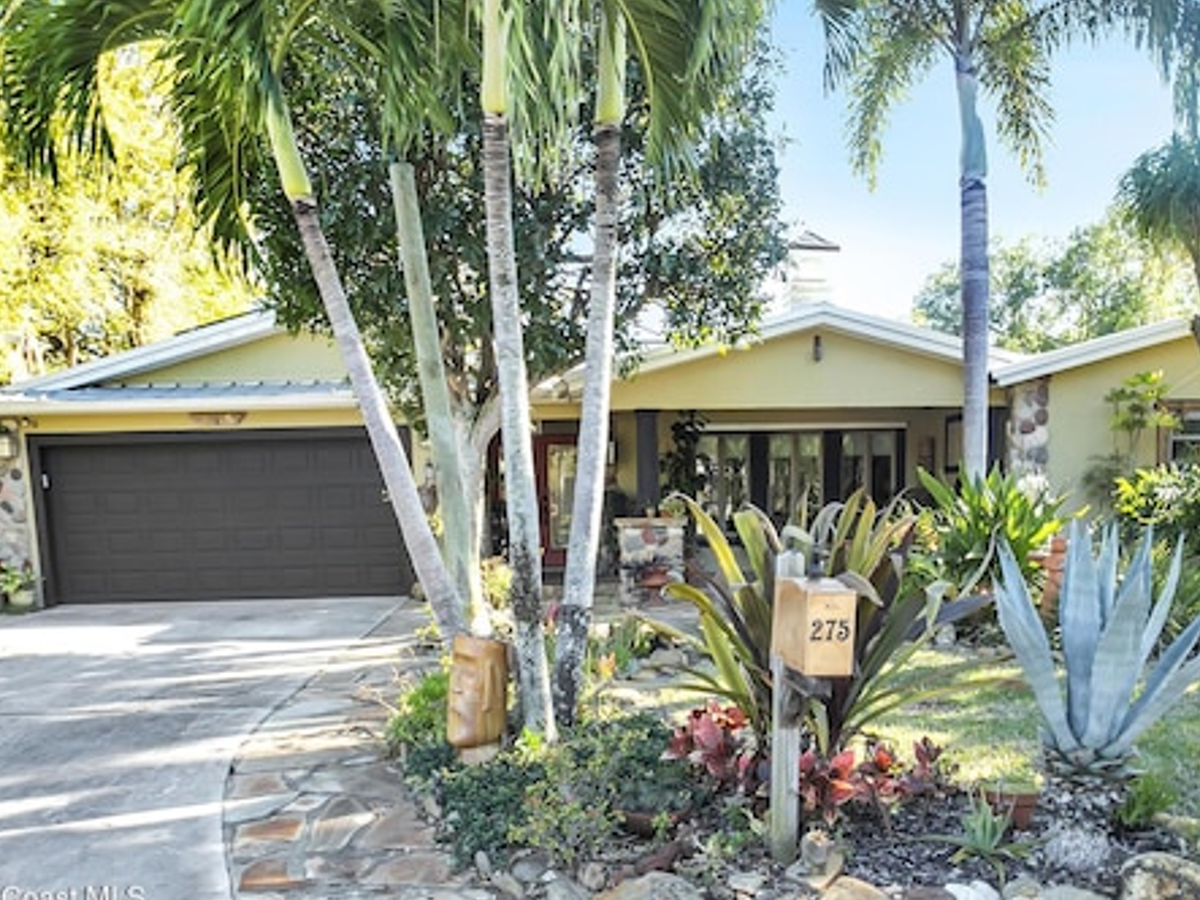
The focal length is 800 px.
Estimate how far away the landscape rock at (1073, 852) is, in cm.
324.2
